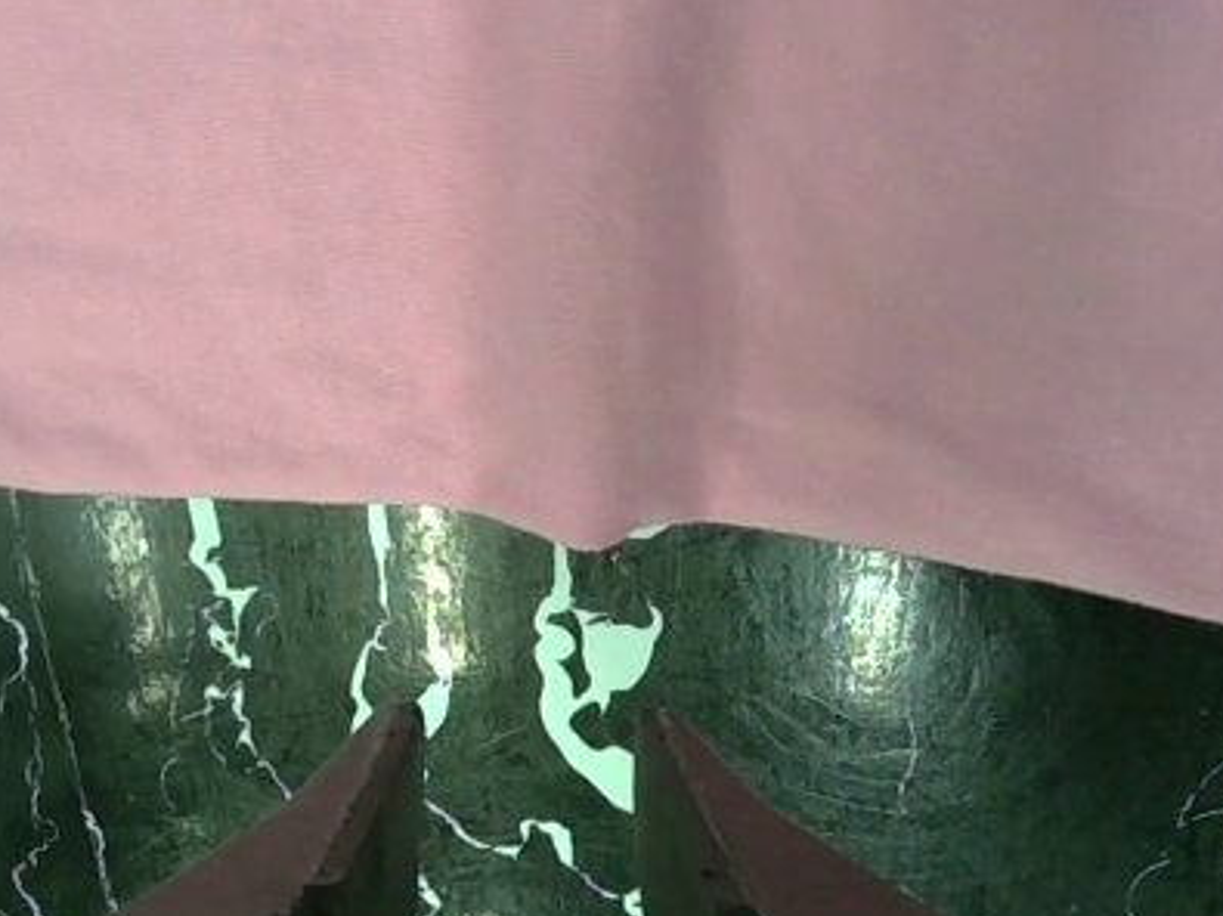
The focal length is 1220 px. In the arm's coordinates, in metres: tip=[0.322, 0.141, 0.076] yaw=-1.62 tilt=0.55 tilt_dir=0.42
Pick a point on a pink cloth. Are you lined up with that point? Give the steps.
Pink cloth: pixel (1010, 199)
Going straight down, the gripper lands at: (632, 549)
Offset right in the picture ≈ 0.053 m
Offset up in the picture ≈ 0.059 m
Picture right, in the arm's axes = (cos(yaw), sin(yaw)) = (cos(-1.62), sin(-1.62)) = (-0.049, -0.999)
Picture up, in the arm's axes = (-sin(yaw), cos(yaw)) = (0.999, -0.049)
Move = offset right · picture right + offset up · picture up = 0.053 · (-0.049, -0.999) + 0.059 · (0.999, -0.049) = (0.056, -0.056) m
Goal = tip + move = (0.322, 0.141) + (0.056, -0.056) = (0.378, 0.085) m
Length of the move = √(0.056² + (-0.056)²) = 0.079 m
Lined up (within 0.02 m)? 0.079 ≥ 0.02, so no
